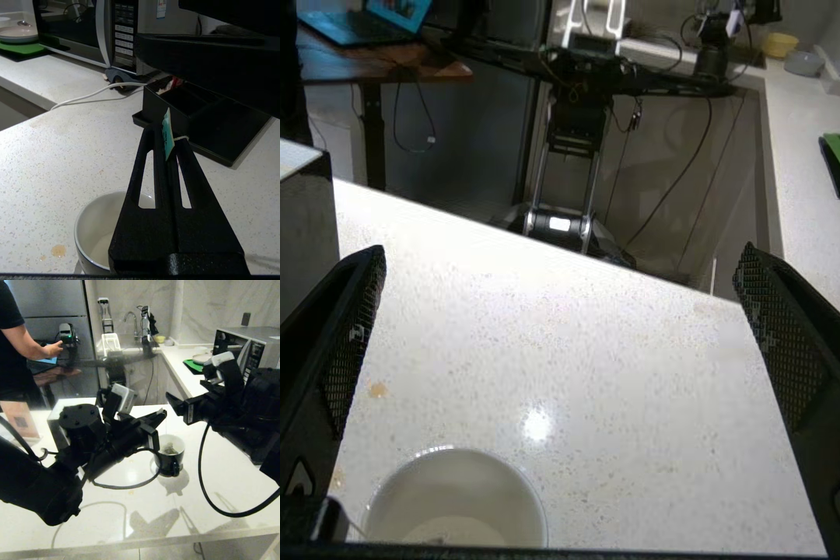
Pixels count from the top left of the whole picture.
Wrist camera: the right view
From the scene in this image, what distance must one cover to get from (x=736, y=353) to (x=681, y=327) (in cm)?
5.8

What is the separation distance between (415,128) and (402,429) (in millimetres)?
1728

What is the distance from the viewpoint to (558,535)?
34.0cm

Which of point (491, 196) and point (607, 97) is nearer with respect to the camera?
point (607, 97)

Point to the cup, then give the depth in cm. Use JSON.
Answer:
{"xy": [455, 502], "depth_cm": 26.4}

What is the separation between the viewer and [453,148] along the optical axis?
6.290 feet

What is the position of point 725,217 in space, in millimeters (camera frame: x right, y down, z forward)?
(482, -186, 1528)

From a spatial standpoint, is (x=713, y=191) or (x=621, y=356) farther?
(x=713, y=191)

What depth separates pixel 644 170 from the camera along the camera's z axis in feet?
5.794

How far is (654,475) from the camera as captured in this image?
0.389 m

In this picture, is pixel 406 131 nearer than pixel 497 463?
No

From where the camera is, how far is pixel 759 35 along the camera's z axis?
1.773m

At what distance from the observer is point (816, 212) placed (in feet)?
2.639

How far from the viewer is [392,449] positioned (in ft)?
1.204

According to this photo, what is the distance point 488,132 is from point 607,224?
561mm

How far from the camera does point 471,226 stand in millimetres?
620

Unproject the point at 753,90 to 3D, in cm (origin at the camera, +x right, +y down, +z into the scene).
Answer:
(54.1, -53.6, 146.8)

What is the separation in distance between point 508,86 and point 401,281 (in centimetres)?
137.5
